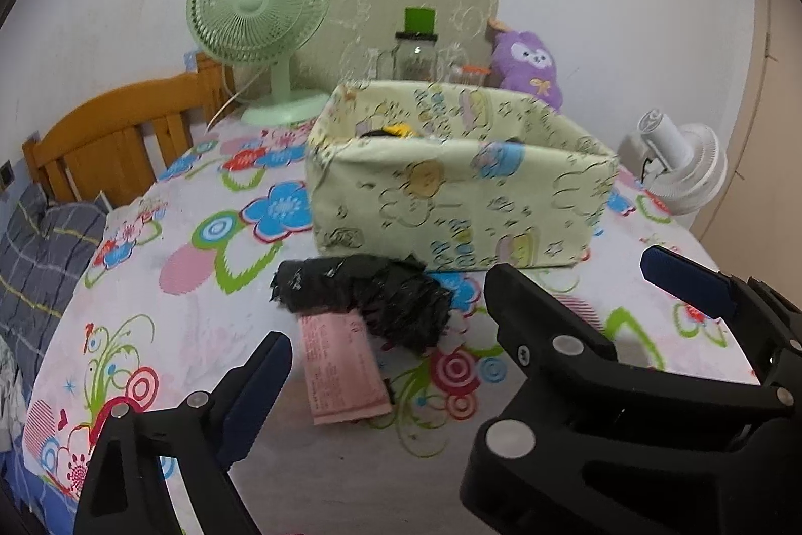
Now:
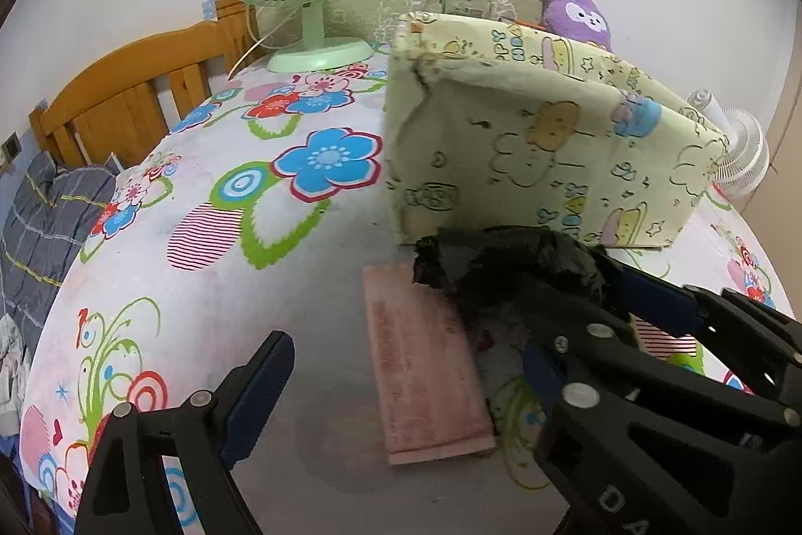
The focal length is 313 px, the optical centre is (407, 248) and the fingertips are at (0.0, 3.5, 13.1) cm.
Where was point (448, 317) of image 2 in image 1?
[354, 321]
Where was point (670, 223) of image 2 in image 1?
[570, 242]
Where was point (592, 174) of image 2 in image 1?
[470, 211]
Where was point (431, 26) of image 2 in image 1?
[362, 93]
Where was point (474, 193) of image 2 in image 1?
[374, 234]
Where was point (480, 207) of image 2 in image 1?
[381, 243]
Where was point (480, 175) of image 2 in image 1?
[375, 220]
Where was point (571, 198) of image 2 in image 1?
[458, 231]
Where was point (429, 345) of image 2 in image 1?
[340, 341]
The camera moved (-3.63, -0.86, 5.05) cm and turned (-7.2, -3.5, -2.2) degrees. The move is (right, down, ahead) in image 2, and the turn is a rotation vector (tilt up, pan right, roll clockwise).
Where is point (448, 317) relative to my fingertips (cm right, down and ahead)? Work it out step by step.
Match in image 1: (354, 321)
Lens distortion: small
Corrected for the turn = (354, 321) rotated by (7.2, 3.5, 2.2) degrees = (372, 278)
Parallax in x = 372 - 448 = -76 px
Pixels from centre = 372 - 407 = -35 px
Depth = (focal length * move right - pixels from centre * move ahead) / parallax = (313 * (-3.63) - (-35) * 5.05) / (-76) = (-1136.19 - (-176.75)) / (-76) = -959.44 / (-76) = 12.6 cm
Right of the camera = (x - centre x) * depth / focal length = (448 - 407) * 12.6 / 313 = 1.7 cm
Down from the camera = (y - centre y) * depth / focal length = (317 - 248) * 12.6 / 313 = 2.8 cm
From the fingertips = (right, down, depth) - fingertips = (1.7, 2.8, 12.6) - (0.0, 3.5, 13.1) = (1.7, -0.7, -0.5) cm
Between the fingers? yes
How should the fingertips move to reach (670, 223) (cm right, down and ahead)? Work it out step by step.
Match in image 1: (570, 242)
Lens distortion: too large to triangulate
Estimated depth: about 14.5 cm
Right of the camera: about 16.7 cm
Down from the camera: about -1.6 cm
From the fingertips = (right, down, depth) - fingertips = (16.7, -1.6, 14.5) - (0.0, 3.5, 13.1) = (16.7, -5.1, 1.4) cm
Between the fingers? no
